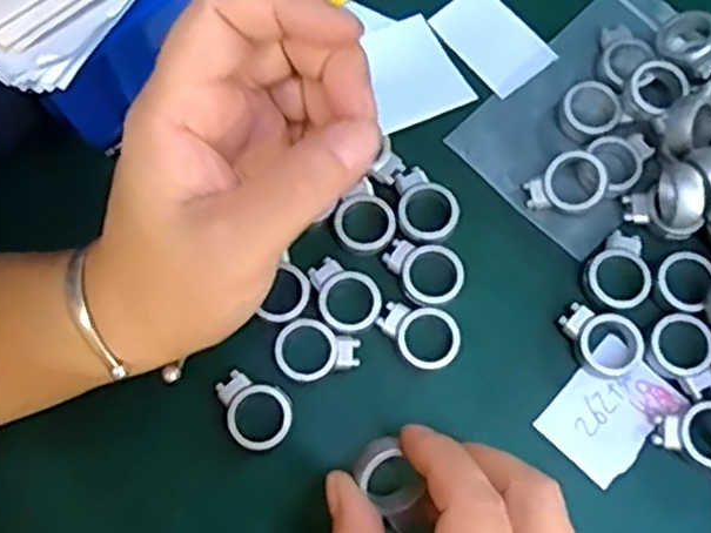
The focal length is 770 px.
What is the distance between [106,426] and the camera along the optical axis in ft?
1.01

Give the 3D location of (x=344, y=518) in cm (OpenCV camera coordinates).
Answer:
(-0.4, 8.3, 25.4)

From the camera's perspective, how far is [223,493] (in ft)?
1.00

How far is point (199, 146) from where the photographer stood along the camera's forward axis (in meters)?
0.21

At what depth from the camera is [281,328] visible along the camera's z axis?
0.32 metres

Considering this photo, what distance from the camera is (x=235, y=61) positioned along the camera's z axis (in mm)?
216

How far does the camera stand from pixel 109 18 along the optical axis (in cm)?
25.2

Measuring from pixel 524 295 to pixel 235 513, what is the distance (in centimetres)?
14.9

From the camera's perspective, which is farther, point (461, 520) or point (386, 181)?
point (386, 181)

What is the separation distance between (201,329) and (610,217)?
0.20 metres

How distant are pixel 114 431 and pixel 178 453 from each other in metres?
0.03

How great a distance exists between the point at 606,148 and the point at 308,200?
18.0cm

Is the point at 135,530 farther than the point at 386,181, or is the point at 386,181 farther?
the point at 386,181

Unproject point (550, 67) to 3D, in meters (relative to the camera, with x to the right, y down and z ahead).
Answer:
(0.091, -0.093, 0.363)

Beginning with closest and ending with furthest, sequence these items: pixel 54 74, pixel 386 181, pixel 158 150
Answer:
1. pixel 158 150
2. pixel 54 74
3. pixel 386 181

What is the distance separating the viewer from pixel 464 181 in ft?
1.14

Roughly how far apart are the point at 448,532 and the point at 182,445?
0.13 meters

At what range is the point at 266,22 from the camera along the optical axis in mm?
211

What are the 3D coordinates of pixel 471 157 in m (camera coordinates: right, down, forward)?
(0.052, -0.049, 0.349)

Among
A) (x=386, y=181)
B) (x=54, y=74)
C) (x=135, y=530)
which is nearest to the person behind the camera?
(x=54, y=74)

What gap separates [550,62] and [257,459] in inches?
8.79

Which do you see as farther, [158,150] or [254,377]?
[254,377]

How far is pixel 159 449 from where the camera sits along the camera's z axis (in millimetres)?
309
